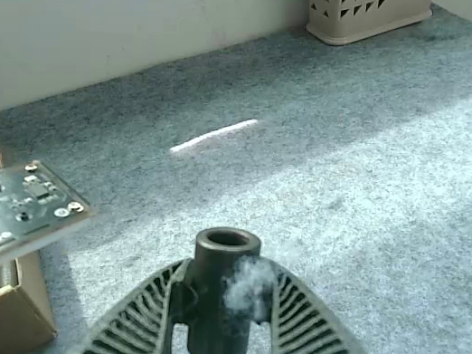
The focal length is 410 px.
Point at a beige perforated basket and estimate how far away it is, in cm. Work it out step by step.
Position in the image: (371, 1)
Opposite edges: (308, 9), (429, 9)
Size in the image = 429 - 308 = 121 px
Physical size ≈ 14.1 cm
Distance from the camera = focal length · physical size / size in the image = 410 · 14.1 / 121 = 47.8 cm
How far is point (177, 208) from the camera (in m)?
0.297
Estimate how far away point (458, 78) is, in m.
0.390
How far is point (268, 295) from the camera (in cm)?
10.8
